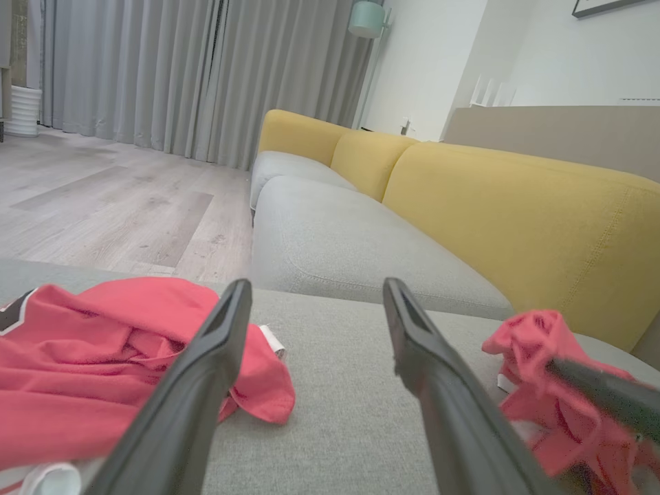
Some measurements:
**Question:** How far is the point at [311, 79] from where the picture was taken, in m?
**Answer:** About 3.466m

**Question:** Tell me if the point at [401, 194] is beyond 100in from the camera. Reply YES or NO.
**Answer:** NO

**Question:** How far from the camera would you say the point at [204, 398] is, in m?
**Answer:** About 0.066m

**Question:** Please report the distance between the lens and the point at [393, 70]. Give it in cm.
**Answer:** About 282.5cm

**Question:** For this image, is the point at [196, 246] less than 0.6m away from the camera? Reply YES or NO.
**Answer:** NO

